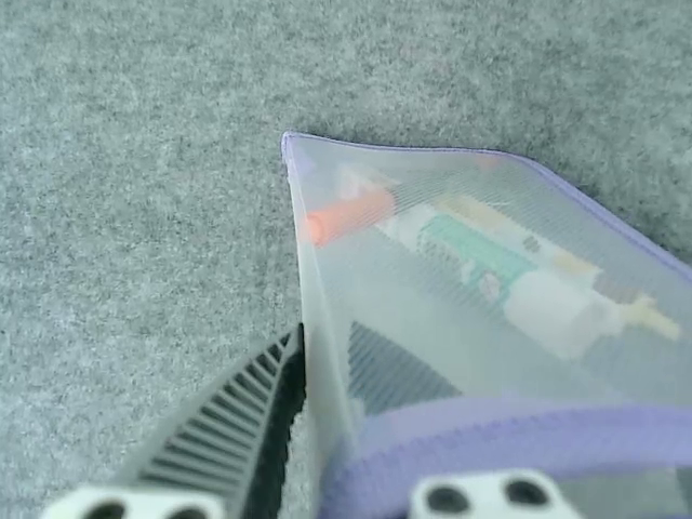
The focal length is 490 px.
What's the camera's distance to pixel (177, 205) in mm? Roughly is fine. Digits only.

274

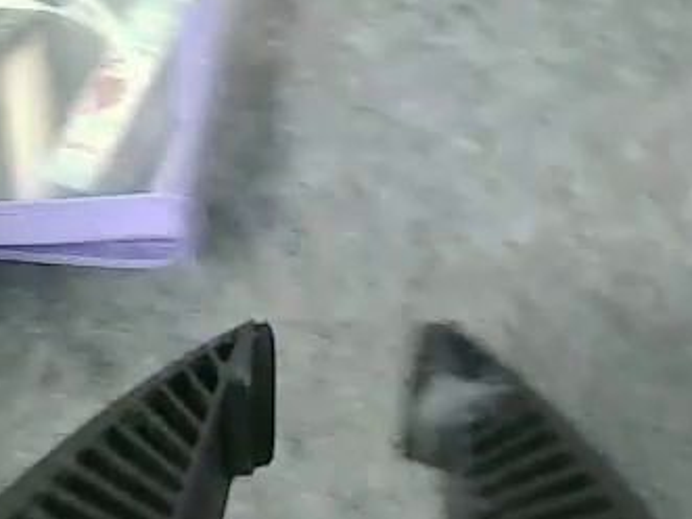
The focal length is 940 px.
What's the camera's distance to the pouch at (21, 13) in mm? Roughly is fine. Digits only.

269

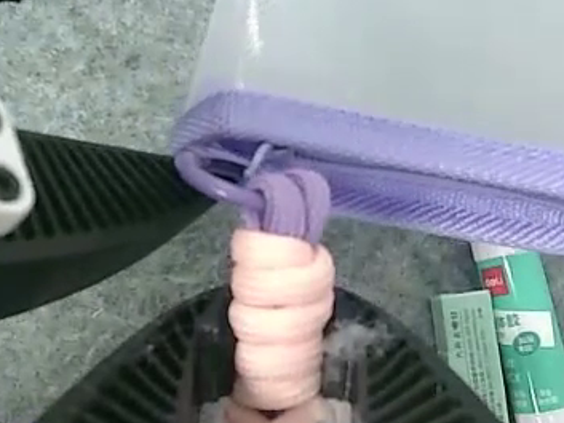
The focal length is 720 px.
What's the camera's distance to the green glue stick at (526, 343) in mm? Roughly is fine. Digits only.

216

